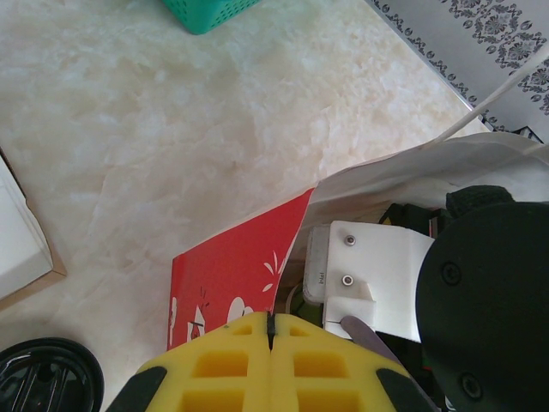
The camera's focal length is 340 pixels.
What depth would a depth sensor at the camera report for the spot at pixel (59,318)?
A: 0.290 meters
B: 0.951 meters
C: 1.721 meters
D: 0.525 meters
A

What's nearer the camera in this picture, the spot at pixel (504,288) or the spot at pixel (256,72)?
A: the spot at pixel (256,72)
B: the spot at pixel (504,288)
B

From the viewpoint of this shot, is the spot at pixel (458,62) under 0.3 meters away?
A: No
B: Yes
A

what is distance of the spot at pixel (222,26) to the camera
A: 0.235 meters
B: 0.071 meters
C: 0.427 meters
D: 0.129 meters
C

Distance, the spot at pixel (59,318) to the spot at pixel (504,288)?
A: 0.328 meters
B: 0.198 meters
A

